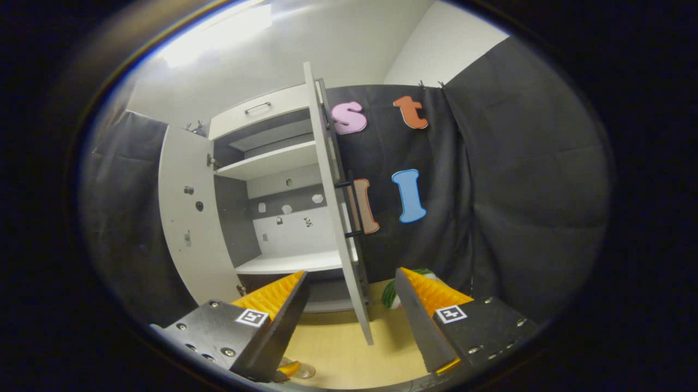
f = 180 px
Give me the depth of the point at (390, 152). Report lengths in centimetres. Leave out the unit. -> 88.9
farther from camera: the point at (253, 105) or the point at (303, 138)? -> point at (303, 138)
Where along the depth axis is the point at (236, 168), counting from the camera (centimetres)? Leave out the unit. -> 59.2
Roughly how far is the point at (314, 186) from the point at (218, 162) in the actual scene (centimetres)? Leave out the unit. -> 47.2
